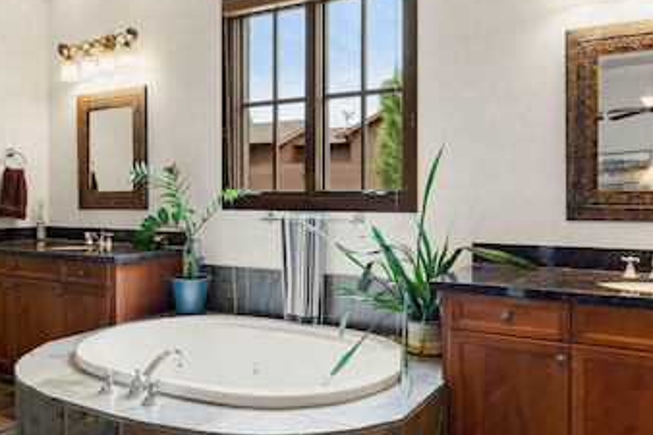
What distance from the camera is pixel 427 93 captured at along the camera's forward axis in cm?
282

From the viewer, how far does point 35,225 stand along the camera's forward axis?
451 cm

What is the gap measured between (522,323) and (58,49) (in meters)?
3.77

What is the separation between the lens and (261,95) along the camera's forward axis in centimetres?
349

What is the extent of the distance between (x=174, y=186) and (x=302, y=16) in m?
1.31

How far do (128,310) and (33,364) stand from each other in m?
0.89

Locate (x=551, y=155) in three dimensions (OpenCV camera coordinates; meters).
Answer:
(0.99, -0.27, 2.51)

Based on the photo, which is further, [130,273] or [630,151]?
[130,273]

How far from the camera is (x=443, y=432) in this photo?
2.26 metres

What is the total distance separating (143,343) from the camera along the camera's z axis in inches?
122

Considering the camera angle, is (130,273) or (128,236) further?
(128,236)

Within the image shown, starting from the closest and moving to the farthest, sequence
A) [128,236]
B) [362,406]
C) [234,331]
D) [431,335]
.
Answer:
[362,406], [431,335], [234,331], [128,236]

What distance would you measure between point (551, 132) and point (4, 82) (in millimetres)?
3739

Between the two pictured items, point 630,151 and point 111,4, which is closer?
point 630,151

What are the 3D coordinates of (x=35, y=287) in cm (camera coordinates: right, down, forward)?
(-178, 42, 375)

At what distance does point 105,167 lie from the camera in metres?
4.20

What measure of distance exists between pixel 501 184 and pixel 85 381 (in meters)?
1.91

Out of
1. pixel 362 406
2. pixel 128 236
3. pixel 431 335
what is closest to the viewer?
pixel 362 406

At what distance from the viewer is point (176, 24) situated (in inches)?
148

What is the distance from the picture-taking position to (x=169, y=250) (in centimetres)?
368

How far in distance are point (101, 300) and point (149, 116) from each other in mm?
1243

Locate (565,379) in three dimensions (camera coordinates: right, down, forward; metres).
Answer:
(0.83, 0.56, 2.02)

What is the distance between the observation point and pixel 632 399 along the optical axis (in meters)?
1.91
